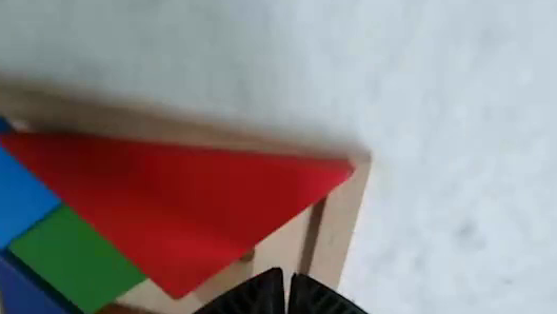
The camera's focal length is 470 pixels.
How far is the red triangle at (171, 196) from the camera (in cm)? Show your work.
Actual span ≈ 4.3 cm
Edge pixels: (163, 289), (177, 145)
Apparent span = sqrt((177 - 163)^2 + (289 - 145)^2) = 145 px
Depth = focal length * actual span / apparent span = 470 * 4.3 / 145 = 13.9 cm
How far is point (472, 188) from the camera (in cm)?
13.7
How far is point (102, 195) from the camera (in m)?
0.134
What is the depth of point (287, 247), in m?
0.150
